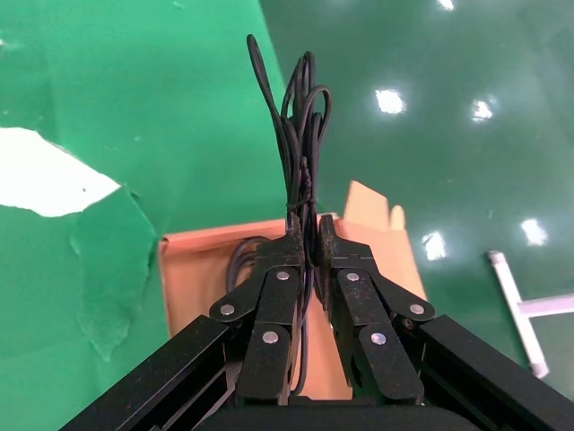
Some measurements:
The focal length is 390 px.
The camera sees the box seen at (196, 269) at a depth of 36 cm.
The actual distance between the spot at pixel (102, 288) and the box seen at (196, 269) is close to 8 cm.
In this image, the depth of the spot at pixel (178, 242) is roughly 32 cm.
From the lens, the spot at pixel (148, 321) is about 34 cm away.
